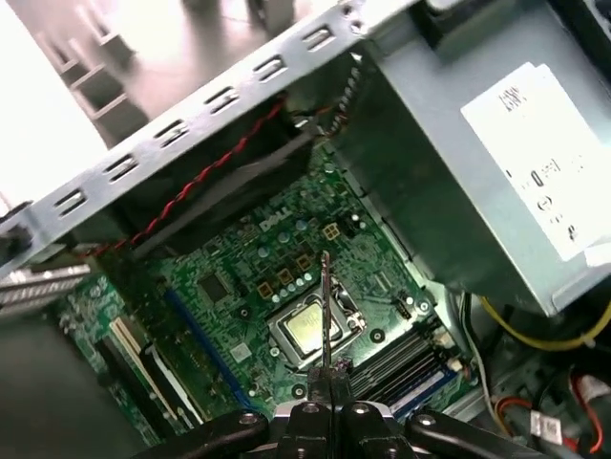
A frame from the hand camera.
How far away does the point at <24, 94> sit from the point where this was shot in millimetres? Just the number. 304
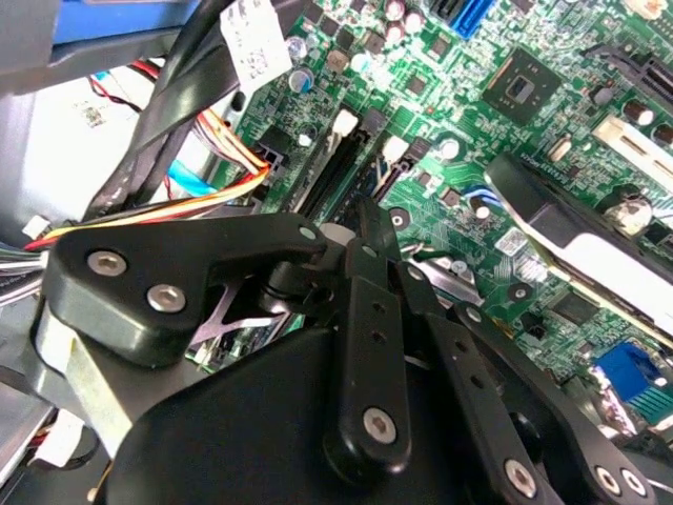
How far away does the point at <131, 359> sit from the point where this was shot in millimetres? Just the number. 71
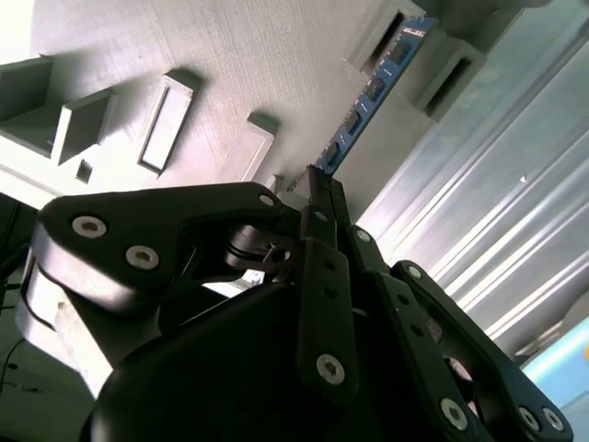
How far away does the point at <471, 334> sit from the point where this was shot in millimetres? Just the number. 105
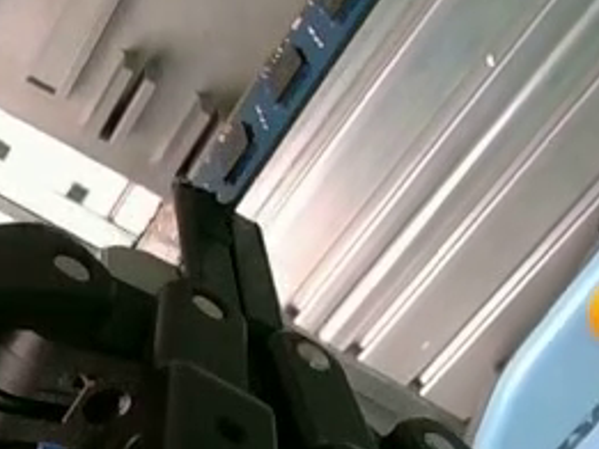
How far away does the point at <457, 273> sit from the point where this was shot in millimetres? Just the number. 449
